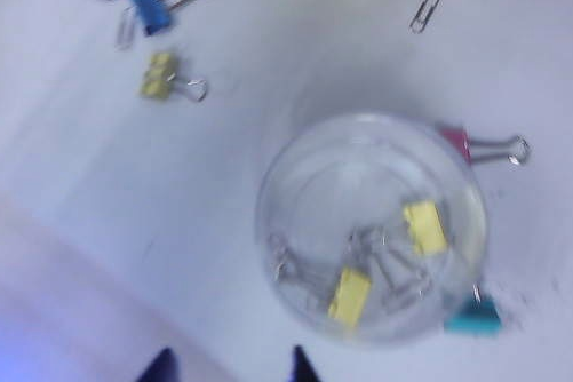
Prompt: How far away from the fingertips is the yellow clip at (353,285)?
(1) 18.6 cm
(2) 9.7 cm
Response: 1

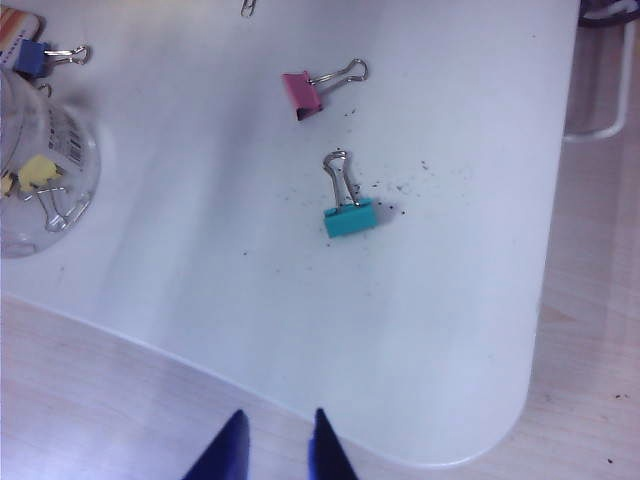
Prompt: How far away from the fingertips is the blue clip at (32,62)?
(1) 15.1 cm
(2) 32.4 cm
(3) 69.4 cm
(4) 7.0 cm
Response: 2

